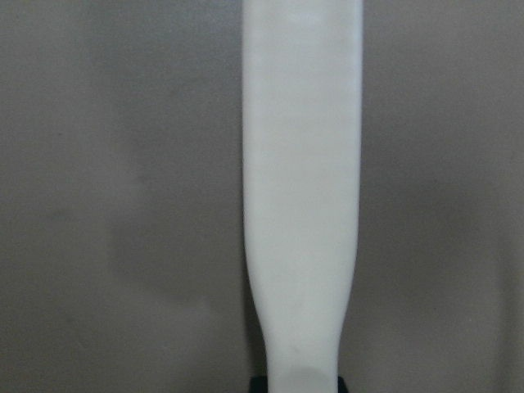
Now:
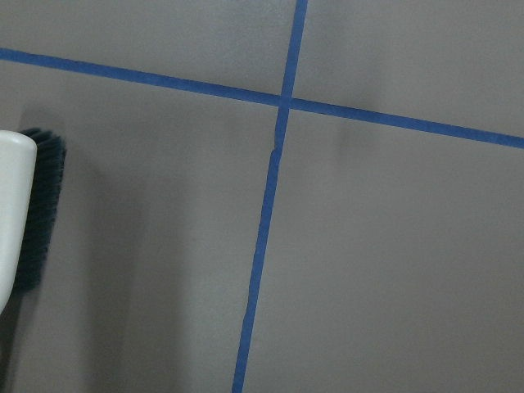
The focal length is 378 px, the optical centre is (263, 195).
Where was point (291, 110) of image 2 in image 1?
out of view
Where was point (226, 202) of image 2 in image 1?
out of view
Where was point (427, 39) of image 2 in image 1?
out of view
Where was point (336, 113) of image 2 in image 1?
out of view
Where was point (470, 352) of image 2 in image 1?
out of view
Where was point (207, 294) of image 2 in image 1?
out of view
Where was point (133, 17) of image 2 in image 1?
out of view
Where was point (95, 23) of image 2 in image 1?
out of view
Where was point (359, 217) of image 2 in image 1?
out of view
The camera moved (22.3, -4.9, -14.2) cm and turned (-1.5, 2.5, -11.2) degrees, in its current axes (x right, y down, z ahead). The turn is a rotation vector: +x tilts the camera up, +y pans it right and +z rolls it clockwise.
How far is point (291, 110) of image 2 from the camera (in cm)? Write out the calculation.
In image 1: out of view, so can't triangulate
Estimated depth ≈ 34.6 cm
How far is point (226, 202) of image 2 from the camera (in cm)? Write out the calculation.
In image 1: out of view, so can't triangulate
Estimated depth ≈ 35.0 cm
